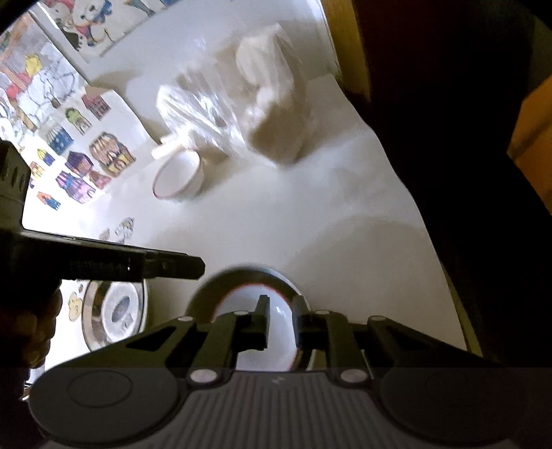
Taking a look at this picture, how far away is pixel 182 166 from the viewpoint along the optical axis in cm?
37.0

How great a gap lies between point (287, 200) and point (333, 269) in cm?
10.2

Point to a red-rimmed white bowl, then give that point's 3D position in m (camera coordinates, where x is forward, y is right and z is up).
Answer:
(178, 174), at (0.372, -0.158, 0.101)

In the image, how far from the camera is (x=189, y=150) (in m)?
0.35

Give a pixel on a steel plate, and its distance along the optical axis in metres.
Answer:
(114, 311), 0.312 metres

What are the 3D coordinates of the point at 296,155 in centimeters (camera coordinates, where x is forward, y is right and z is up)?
(31.4, 2.2, 10.6)

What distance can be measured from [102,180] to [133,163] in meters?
0.09

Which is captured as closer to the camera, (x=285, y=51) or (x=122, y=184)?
(x=285, y=51)

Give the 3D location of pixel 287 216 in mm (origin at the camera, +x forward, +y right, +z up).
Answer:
(287, 10, 25)

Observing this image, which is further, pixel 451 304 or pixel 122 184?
pixel 122 184

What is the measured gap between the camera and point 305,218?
0.28 meters

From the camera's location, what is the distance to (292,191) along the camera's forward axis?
0.983 ft

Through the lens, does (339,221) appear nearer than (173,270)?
No

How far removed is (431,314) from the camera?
0.19 metres

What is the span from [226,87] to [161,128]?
227 millimetres

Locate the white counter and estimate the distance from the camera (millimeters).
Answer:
(262,221), 296 millimeters

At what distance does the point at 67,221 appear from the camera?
513mm

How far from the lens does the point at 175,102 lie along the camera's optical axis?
28.5cm

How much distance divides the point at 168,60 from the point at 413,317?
1.556 feet

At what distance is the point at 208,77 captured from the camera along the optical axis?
0.830ft
